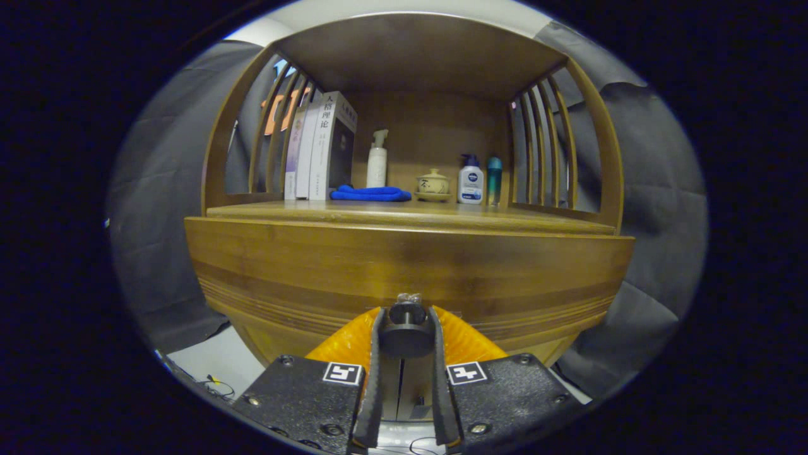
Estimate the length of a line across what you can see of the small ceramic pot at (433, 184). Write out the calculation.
True size: about 6.7 cm
Opposite edges: (417, 179), (448, 181)
Apparent size = sqrt((448 - 417)^2 + (181 - 179)^2) = 31 px
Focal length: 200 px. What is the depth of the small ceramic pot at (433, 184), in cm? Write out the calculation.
Distance from the camera = focal length * true size / apparent size = 200 * 6.7 / 31 = 43.2 cm
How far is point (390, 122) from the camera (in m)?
0.463
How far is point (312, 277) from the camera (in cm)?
15.3
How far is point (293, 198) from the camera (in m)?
0.351
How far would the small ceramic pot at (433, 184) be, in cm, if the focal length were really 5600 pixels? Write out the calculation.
Distance from the camera = focal length * true size / apparent size = 5600 * 6.7 / 31 = 1210.3 cm
